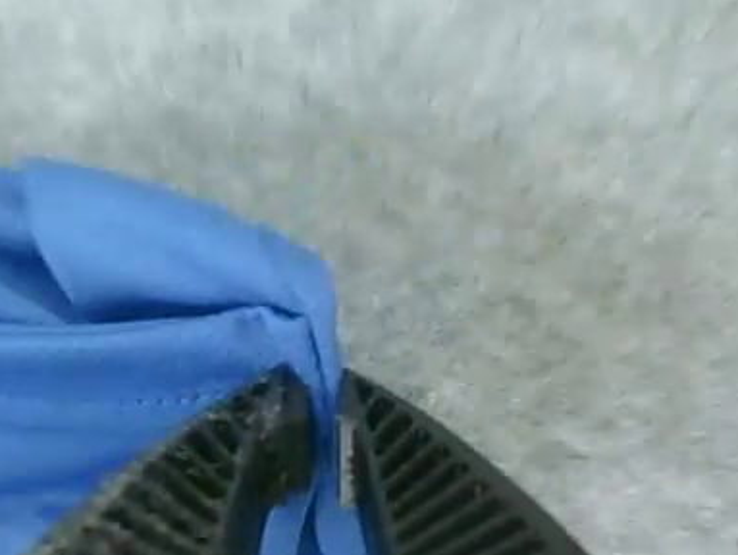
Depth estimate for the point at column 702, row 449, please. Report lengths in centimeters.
about 21.2 cm

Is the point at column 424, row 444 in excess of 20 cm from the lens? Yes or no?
no

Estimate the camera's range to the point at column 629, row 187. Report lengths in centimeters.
about 20.2 cm

